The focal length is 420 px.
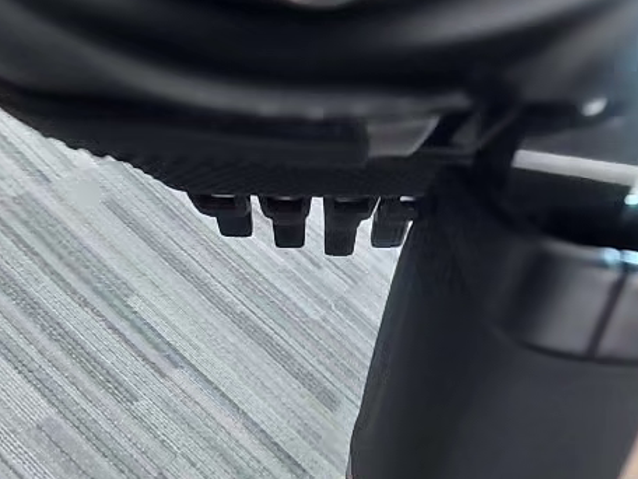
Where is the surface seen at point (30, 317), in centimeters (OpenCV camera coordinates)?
(-39.5, 10.7, 56.4)

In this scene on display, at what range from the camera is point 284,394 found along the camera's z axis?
0.636 meters

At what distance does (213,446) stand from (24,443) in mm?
220

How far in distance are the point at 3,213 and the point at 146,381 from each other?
1.138 feet

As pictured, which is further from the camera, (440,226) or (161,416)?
(161,416)

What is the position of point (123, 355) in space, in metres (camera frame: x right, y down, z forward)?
(-0.278, 0.164, 0.579)

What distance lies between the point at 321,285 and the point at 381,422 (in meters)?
0.758

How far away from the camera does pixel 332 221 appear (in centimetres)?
13.8

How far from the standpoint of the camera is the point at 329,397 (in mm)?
664

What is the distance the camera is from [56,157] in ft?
2.485

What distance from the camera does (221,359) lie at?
0.635 metres

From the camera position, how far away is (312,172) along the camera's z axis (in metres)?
0.069

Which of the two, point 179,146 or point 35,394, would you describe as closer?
point 179,146

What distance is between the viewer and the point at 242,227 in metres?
0.149

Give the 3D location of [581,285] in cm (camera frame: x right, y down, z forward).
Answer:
(2.6, 0.5, 4.1)

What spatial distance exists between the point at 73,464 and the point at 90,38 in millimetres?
578

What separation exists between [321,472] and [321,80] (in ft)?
2.090

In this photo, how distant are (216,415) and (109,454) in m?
0.140

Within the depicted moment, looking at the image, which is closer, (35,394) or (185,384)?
(35,394)

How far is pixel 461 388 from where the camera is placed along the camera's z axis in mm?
46

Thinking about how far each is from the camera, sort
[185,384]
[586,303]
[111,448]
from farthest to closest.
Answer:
[185,384] → [111,448] → [586,303]

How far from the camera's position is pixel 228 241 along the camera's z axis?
79.2cm

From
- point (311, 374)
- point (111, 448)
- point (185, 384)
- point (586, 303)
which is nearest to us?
point (586, 303)
